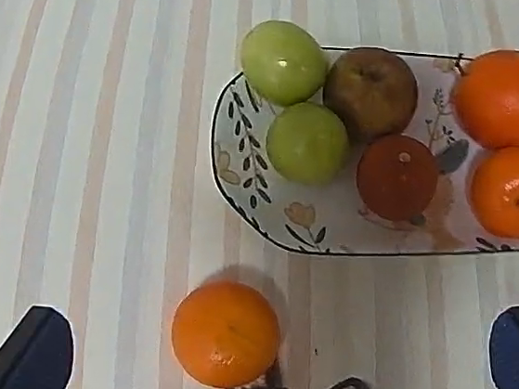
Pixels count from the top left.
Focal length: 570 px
Query: Give your best guess for how wide the orange @ (225, 326) is. [inches]
Result: Approx. 2.4 inches.
Query: Now determine: the orange @ (225, 326) or the floral plate, which is farther from the camera?
Result: The floral plate.
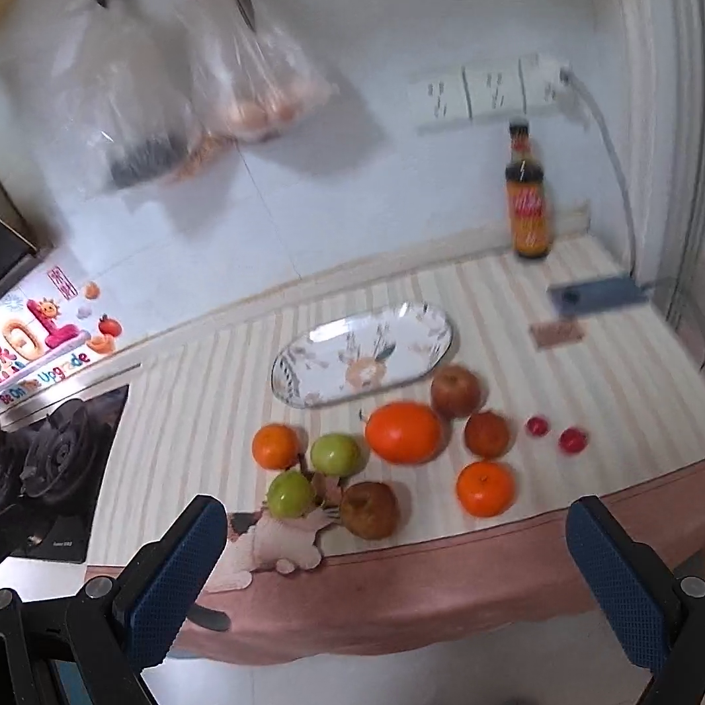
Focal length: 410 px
Query: Now determine: the plate or the reddish fruit @ (573, 441), which is farther from the camera?
Result: The plate.
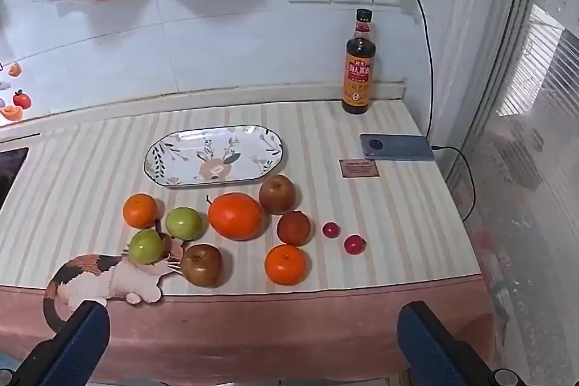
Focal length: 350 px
Query: Now determine: the small red fruit @ (354, 244) or the patterned oval plate, which is farther from the camera?
Result: The patterned oval plate.
